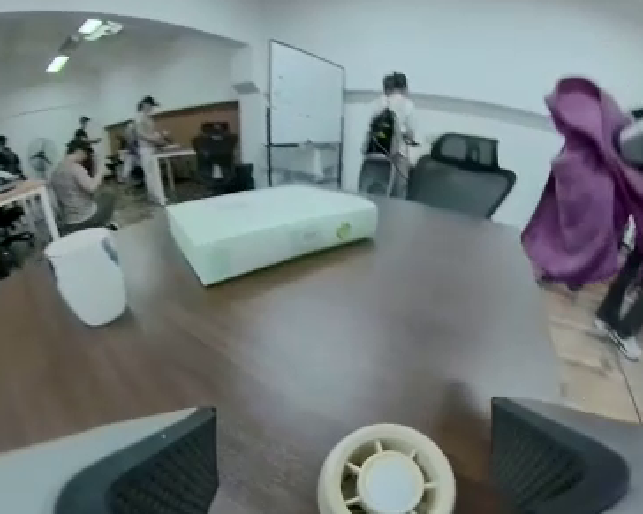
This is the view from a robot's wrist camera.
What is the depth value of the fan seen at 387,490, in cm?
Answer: Roughly 10.3 centimetres.
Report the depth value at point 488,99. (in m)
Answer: About 2.286 metres from the camera.
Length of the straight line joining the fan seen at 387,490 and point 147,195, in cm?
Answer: They're about 503.2 centimetres apart.
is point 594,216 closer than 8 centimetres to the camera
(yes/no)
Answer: no
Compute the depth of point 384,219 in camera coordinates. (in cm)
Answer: Approximately 62.3 centimetres.
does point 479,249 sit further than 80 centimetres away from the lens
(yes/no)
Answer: no
